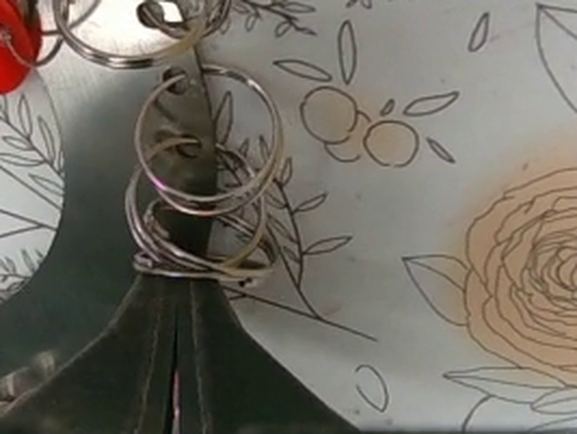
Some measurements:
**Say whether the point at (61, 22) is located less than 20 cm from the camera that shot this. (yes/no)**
yes

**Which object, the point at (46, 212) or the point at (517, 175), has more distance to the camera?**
The more distant is the point at (46, 212).

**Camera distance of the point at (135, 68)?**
The depth is 13.3 cm.

